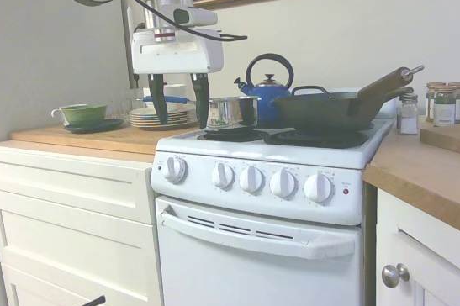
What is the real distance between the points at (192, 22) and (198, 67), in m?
0.074
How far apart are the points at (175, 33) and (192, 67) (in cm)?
6.3
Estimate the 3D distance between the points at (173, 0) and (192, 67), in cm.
11.4
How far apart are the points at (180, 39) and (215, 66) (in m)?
0.082
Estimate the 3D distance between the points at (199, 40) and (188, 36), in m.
0.026
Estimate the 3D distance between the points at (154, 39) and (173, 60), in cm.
5.8
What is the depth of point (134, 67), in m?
0.642
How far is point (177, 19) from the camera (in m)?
0.543
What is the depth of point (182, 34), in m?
0.557
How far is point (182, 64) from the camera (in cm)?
57.8
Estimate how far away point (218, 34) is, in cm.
56.5
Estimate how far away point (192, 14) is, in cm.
52.8
